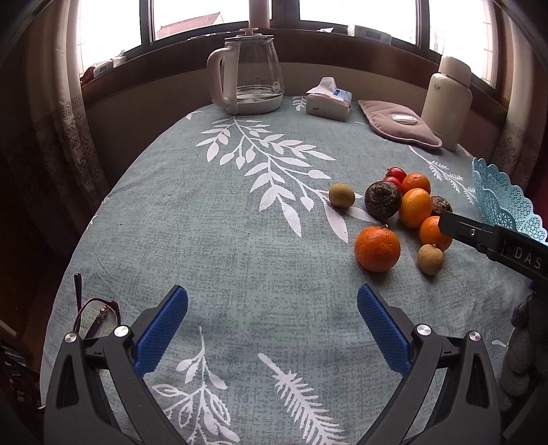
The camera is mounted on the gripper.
1. Work out how far the spot at column 306, row 349 is from the camera's viewpoint. (in mm)
The depth is 122 mm.
2. Work out how far the spot at column 272, row 181 is from the camera's viewpoint. (in mm)
The depth is 244 mm.
3. Work out how far the spot at column 155, row 308 is from the camera's viewpoint. (in mm)
The depth is 83 mm.
4. Work out how far the spot at column 243, row 111 is from the camera's viewpoint. (in mm)
The depth is 416 mm.
5. Work out how far the spot at column 164, row 255 is from the camera's viewpoint. (in mm)
The depth is 169 mm.
6. Work out how far the spot at column 420, row 100 is from the camera's viewpoint. (in mm)
The depth is 503 mm.
7. Distance from the spot at column 130, row 240 to the spot at column 155, row 308 in mm?
About 128 mm, straight-line.
8. Give me the range from the camera to the spot at column 130, row 240. (in mm)
It's roughly 175 mm from the lens.
